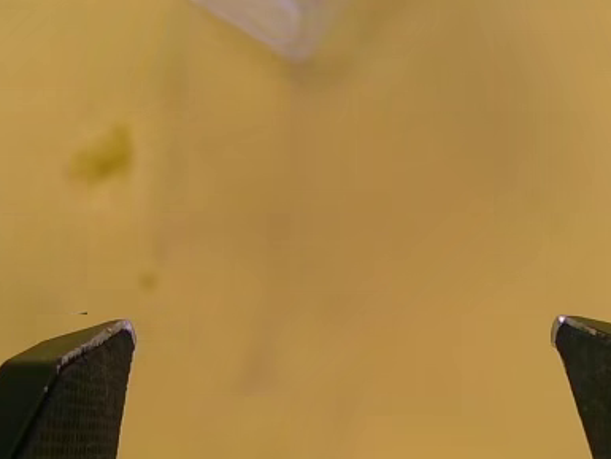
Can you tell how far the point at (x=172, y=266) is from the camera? The depth is 15.5 cm.
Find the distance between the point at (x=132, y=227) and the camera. The depth is 15.7 cm.
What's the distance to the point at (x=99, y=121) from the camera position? The depth is 16.3 cm.
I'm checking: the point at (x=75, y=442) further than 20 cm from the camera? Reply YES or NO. NO
